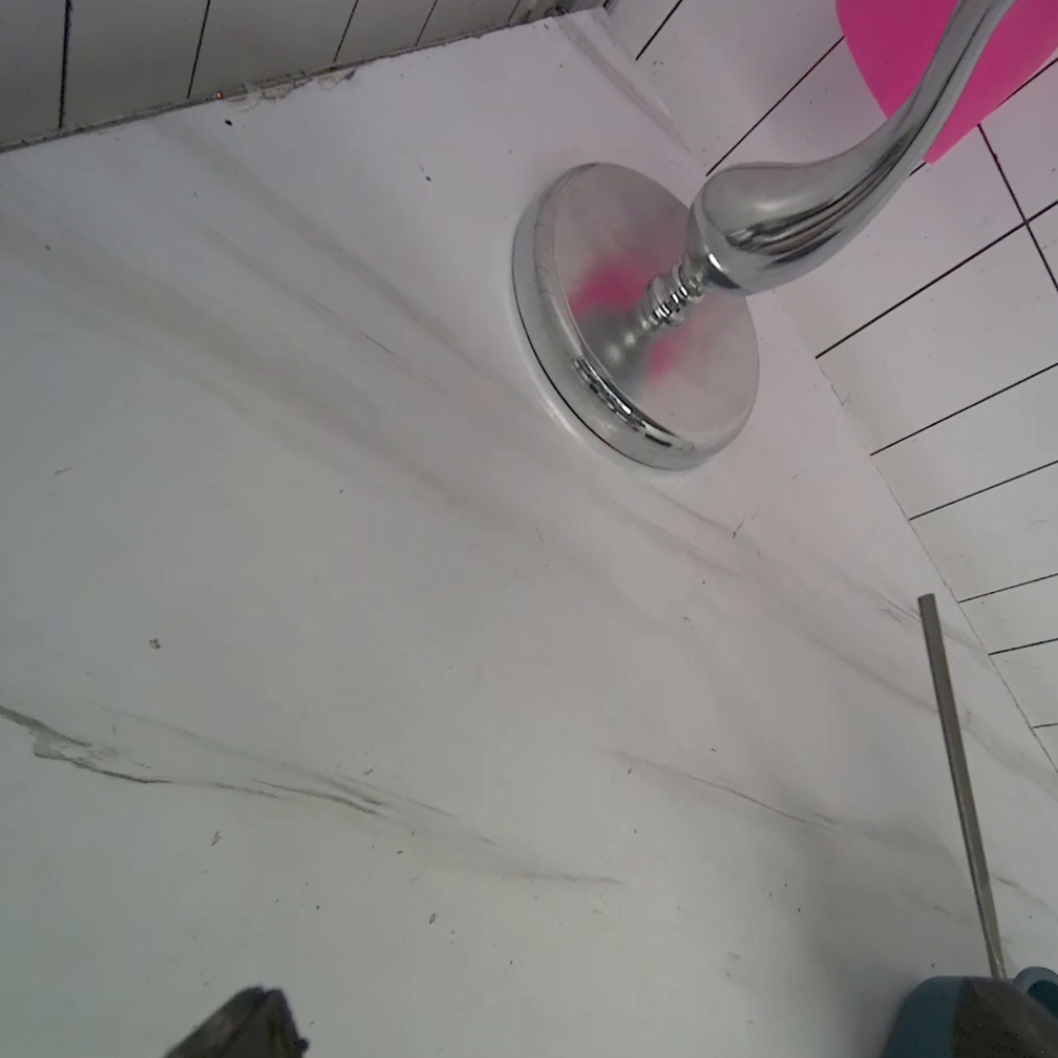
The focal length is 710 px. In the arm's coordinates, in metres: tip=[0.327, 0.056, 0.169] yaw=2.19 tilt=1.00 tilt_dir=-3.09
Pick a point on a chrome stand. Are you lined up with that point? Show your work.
Chrome stand: at (634, 271)
Where the gripper would land if lowered straight down: (259, 931)
Error right in the image: about 0.130 m
Error up in the image: about 0.281 m
Image right, in the arm's axes = (cos(yaw), sin(yaw)) = (cos(2.19), sin(2.19)) = (-0.580, 0.814)
Image up, in the arm's axes = (-sin(yaw), cos(yaw)) = (-0.814, -0.580)
Move = error right * image right + error up * image up = 0.130 * (-0.580, 0.814) + 0.281 * (-0.814, -0.580) = (-0.304, -0.057) m
New position = tip + move = (0.327, 0.056) + (-0.304, -0.057) = (0.023, -0.001) m
Length of the move = sqrt((-0.304)^2 + (-0.057)^2) = 0.309 m
Lined up (within 0.02 m)? 0.309 >= 0.02, so no
